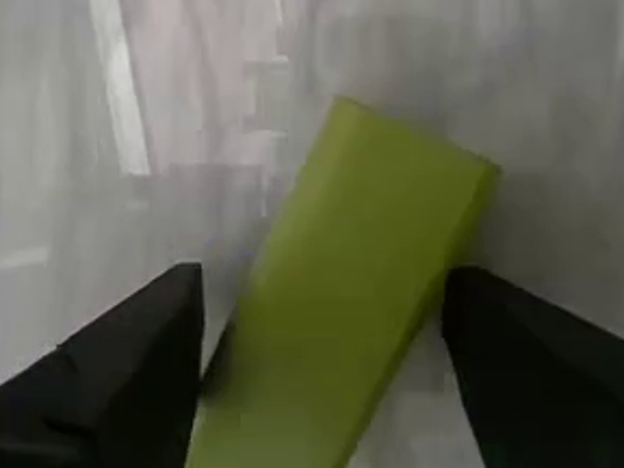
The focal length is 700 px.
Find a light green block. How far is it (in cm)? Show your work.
Location: (393, 187)
Opposite edges: (237, 316), (382, 389)
Span in the image = sqrt((382 - 237)^2 + (389 - 316)^2) = 162 px
Real span: about 2.2 cm
Depth = focal length * real span / span in the image = 700 * 2.2 / 162 = 9.5 cm
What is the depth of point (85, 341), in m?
0.08
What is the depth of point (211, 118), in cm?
10.7
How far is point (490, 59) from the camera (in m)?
0.10
